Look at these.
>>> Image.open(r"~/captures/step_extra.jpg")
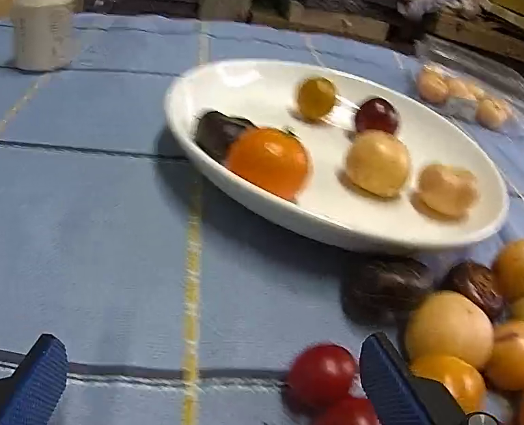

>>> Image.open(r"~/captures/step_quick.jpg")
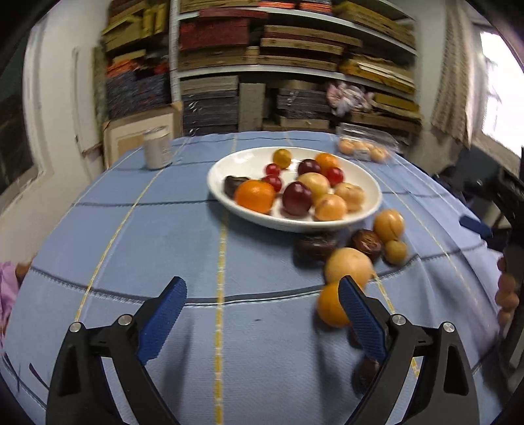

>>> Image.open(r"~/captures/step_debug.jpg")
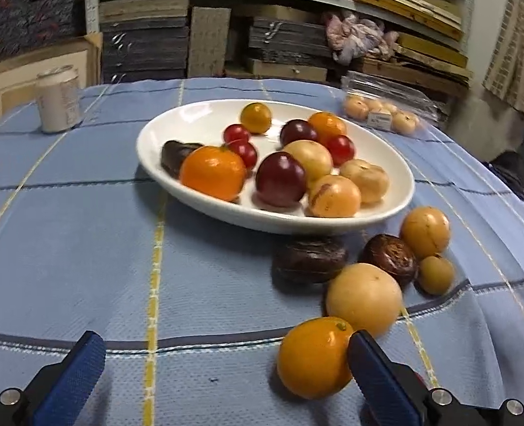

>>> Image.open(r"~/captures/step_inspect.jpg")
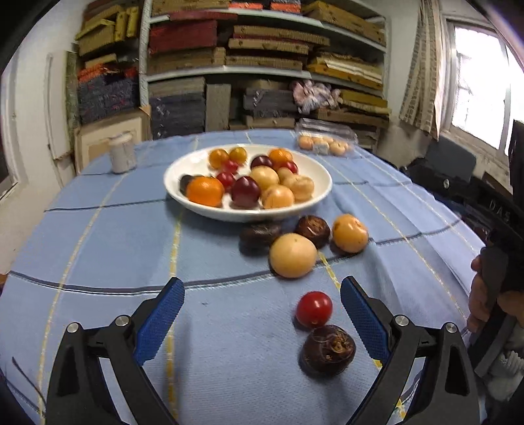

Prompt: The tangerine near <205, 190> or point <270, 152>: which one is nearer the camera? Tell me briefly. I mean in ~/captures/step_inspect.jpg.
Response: Pretty sure it's the tangerine near <205, 190>.

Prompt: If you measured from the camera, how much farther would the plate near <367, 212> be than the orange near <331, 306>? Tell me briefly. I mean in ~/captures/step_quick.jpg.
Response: The plate near <367, 212> is farther by 7.5cm.

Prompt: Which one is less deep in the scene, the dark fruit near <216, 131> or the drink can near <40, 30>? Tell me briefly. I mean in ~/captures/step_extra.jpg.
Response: The closer one is the dark fruit.

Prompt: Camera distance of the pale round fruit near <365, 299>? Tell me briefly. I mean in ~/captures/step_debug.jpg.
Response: The camera is 15.2cm from the pale round fruit near <365, 299>.

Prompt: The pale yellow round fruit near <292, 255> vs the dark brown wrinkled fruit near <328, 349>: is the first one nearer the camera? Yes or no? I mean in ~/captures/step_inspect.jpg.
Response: No

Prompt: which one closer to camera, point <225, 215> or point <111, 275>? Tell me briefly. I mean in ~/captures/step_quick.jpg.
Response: It's point <111, 275>.

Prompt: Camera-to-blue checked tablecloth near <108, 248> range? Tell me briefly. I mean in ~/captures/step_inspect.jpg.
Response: Somewhere near 19.7cm.

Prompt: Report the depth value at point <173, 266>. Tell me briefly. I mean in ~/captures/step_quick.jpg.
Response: It's about 19.5cm away.

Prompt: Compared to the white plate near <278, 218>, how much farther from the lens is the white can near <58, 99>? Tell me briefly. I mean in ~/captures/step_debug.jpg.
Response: by 14.5cm

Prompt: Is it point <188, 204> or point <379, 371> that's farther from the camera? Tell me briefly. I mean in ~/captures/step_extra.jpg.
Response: Point <188, 204>.

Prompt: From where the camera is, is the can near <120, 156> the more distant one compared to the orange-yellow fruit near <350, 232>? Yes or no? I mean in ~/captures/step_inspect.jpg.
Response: Yes

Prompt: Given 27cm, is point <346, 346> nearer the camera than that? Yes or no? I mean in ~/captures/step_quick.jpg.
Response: Yes

